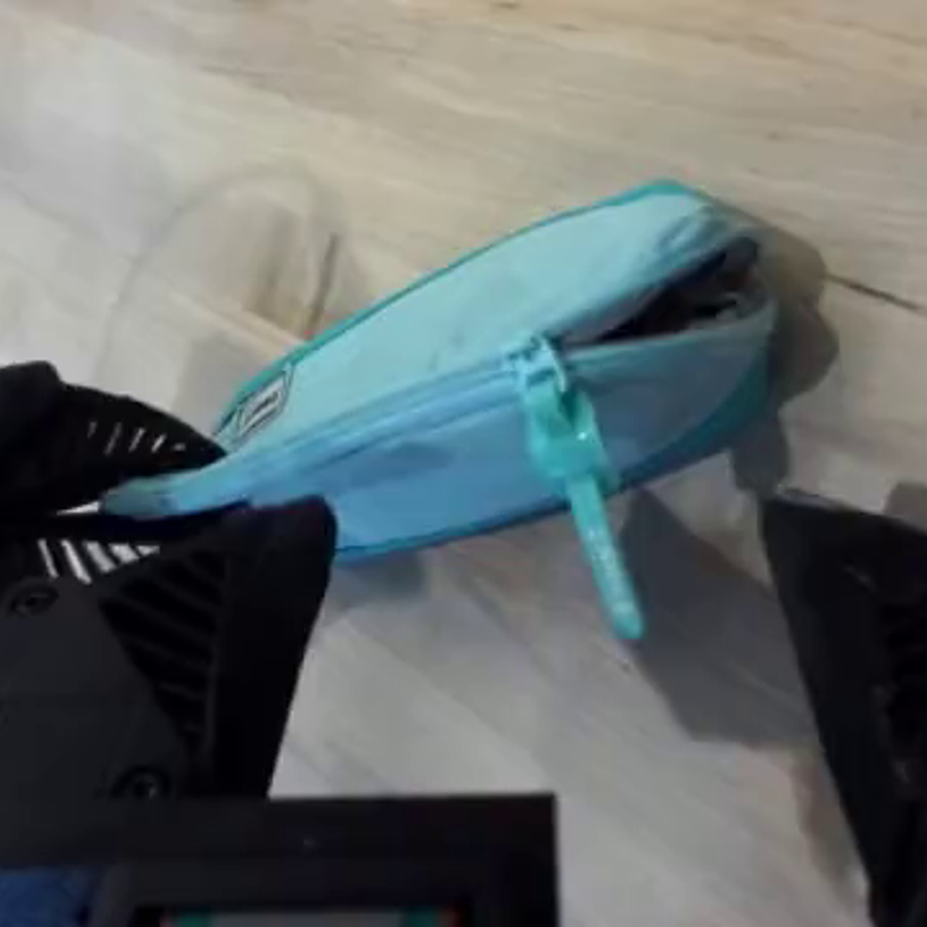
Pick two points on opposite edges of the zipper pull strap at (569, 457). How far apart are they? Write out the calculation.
Real span ≈ 7.0 cm
Opposite edges: (536, 341), (622, 638)
Span in the image = √((622 − 536)² + (638 − 341)²) = 309 px
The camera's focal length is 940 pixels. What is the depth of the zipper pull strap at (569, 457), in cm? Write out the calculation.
Distance from the camera = focal length × real span ÷ span in the image = 940 × 7.0 ÷ 309 = 21.3 cm
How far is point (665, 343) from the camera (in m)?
0.213
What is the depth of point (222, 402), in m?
0.420
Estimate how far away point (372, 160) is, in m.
0.376
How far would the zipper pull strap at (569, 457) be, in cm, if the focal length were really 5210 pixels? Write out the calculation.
Distance from the camera = focal length × real span ÷ span in the image = 5210 × 7.0 ÷ 309 = 118.0 cm
